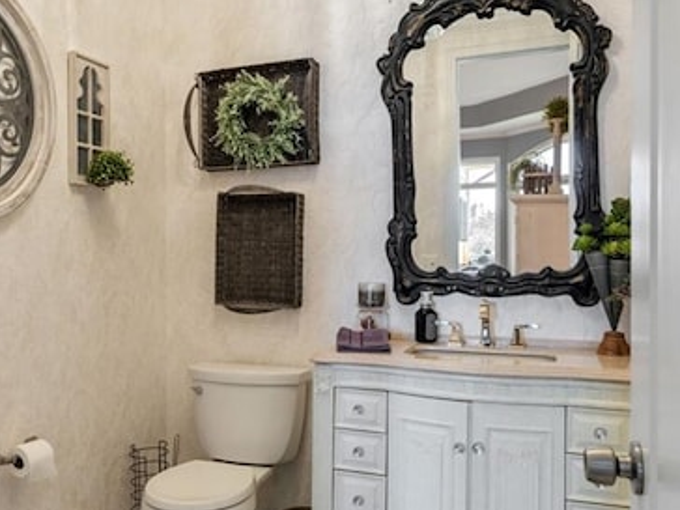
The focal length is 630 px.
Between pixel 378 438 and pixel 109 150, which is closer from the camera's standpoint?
pixel 378 438

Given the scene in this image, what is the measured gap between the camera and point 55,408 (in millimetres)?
2090

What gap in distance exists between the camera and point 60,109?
2144 mm

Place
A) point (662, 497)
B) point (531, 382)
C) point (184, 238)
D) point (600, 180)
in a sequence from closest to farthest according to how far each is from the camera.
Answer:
1. point (662, 497)
2. point (531, 382)
3. point (600, 180)
4. point (184, 238)

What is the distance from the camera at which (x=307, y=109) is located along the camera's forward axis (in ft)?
8.43

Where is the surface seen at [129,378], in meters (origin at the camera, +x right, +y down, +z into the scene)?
(-0.87, 0.51, 2.51)

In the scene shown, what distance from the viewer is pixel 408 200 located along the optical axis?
247 centimetres

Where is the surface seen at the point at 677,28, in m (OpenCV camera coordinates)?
(0.34, -0.23, 0.70)

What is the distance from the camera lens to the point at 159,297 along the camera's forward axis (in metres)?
2.74

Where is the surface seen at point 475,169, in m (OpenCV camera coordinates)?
(0.50, -0.32, 2.46)

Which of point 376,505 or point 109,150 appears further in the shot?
point 109,150

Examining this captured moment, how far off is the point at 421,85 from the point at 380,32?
0.28 m

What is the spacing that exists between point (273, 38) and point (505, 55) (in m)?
0.94

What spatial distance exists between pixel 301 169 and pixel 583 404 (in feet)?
4.58

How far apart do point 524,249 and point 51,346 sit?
1722mm

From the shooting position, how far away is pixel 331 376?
2.06 meters

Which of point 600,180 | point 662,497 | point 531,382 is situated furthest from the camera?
point 600,180

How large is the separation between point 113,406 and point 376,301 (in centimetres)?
111

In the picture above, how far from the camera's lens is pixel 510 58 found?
95.6 inches

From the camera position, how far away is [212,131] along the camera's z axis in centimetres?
270

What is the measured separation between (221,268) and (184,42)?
105 cm

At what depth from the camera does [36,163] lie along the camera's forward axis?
2.00 meters

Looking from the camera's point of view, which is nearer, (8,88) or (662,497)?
(662,497)
